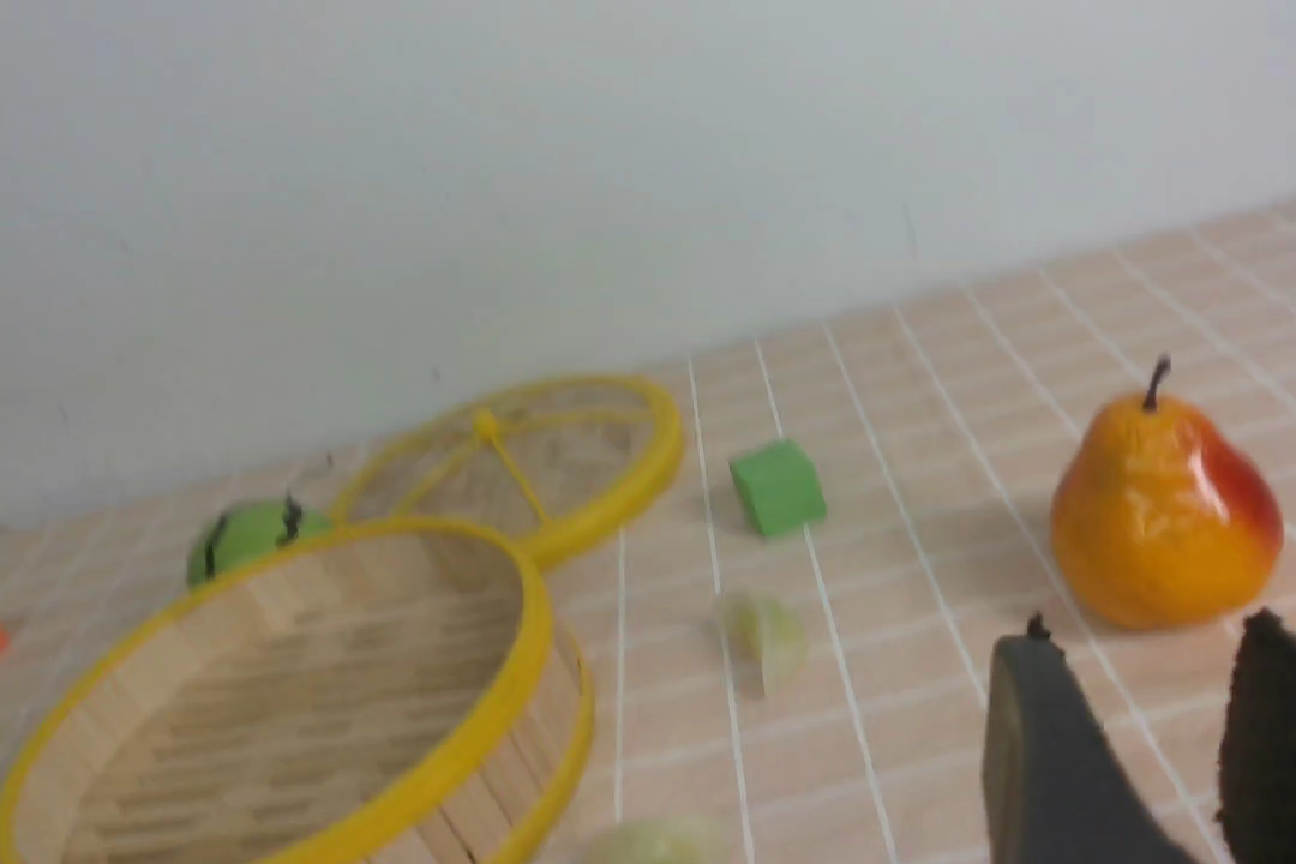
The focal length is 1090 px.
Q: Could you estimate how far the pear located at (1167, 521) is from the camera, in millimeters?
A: 393
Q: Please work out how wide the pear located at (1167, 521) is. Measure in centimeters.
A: 8.0
